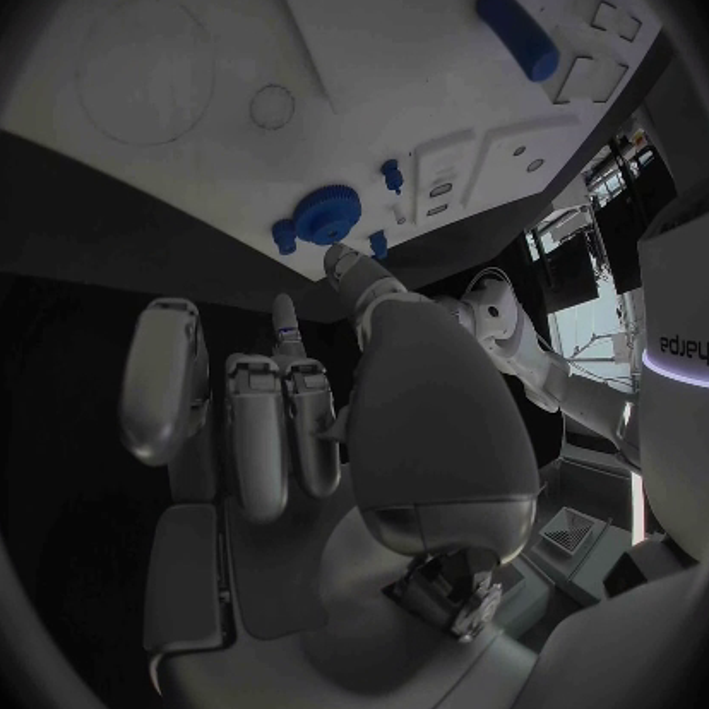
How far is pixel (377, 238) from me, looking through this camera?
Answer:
About 9.9 inches.
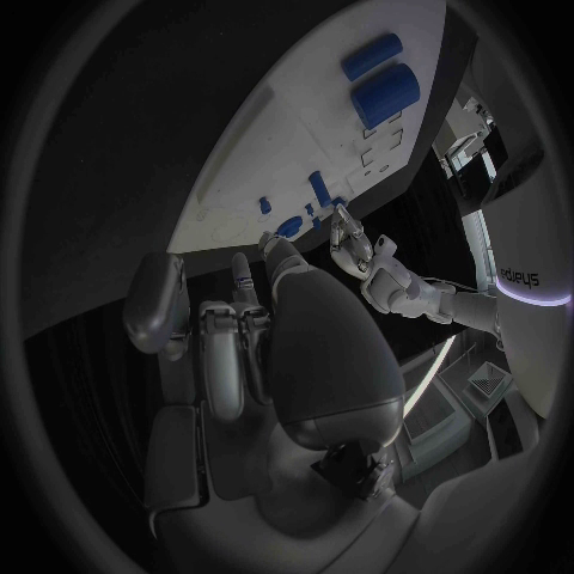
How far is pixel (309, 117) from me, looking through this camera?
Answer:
About 4.6 inches.
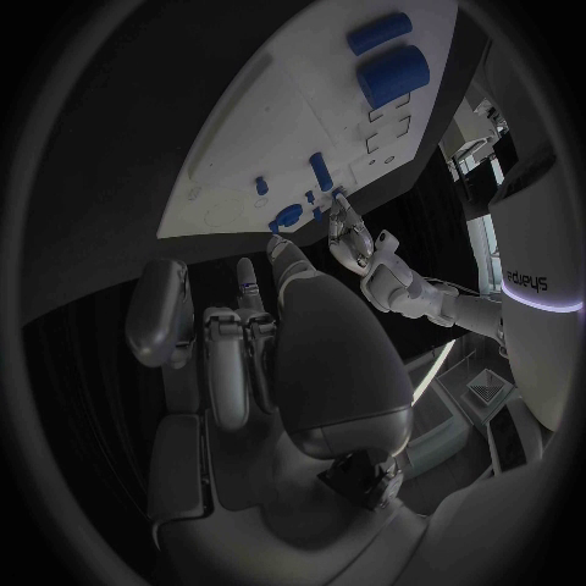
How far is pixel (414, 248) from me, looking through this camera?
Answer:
About 48.6 inches.
